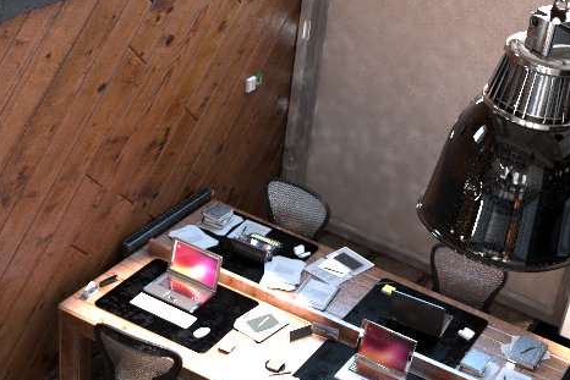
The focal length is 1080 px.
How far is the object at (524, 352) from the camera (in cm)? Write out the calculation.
Endpoints: (501, 345), (539, 363)
Real size ≈ 28.4 cm
Size in pixels = sqrt((539 - 501)^2 + (363 - 345)^2) = 42 px
Depth = focal length * real size / size in pixels = 1080 * 28.4 / 42 = 730.3 cm
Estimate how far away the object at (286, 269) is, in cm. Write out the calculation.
Endpoints: (265, 265), (301, 274)
Real size ≈ 25.9 cm
Size in pixels = sqrt((301 - 265)^2 + (274 - 265)^2) = 37 px
Depth = focal length * real size / size in pixels = 1080 * 25.9 / 37 = 756.0 cm
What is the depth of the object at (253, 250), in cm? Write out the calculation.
Endpoints: (231, 238), (277, 254)
Real size ≈ 34.7 cm
Size in pixels = sqrt((277 - 231)^2 + (254 - 238)^2) = 49 px
Depth = focal length * real size / size in pixels = 1080 * 34.7 / 49 = 764.8 cm
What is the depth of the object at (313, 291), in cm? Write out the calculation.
Endpoints: (299, 286), (331, 300)
Real size ≈ 24.5 cm
Size in pixels = sqrt((331 - 299)^2 + (300 - 286)^2) = 35 px
Depth = focal length * real size / size in pixels = 1080 * 24.5 / 35 = 756.0 cm
